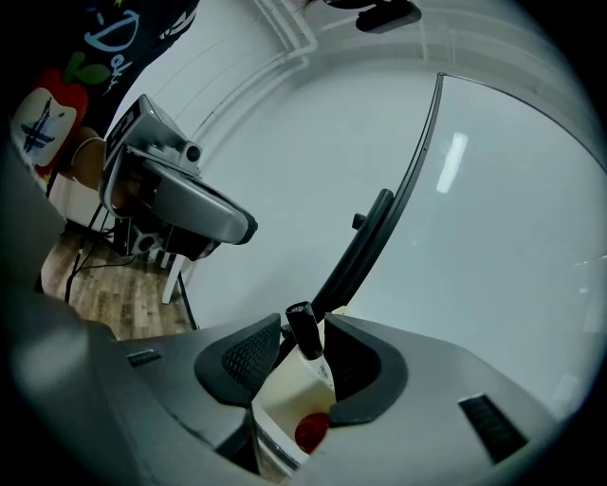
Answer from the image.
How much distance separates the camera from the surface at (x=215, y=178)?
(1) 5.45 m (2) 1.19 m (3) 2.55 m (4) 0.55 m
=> 2
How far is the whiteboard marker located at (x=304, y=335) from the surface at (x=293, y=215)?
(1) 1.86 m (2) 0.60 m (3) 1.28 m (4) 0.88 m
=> 2
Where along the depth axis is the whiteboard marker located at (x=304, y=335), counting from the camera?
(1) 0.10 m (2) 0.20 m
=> 1
